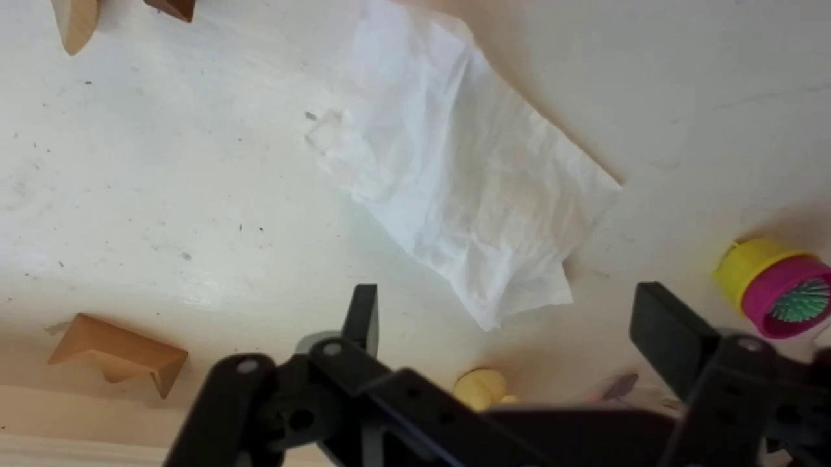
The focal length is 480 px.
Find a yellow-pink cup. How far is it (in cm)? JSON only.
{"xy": [778, 285], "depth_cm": 30.0}
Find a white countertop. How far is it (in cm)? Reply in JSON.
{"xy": [215, 215], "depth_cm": 25.1}
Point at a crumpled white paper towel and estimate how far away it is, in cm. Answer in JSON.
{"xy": [454, 169], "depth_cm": 23.1}
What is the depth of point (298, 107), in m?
0.228
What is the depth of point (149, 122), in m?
0.220
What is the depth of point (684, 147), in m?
0.284
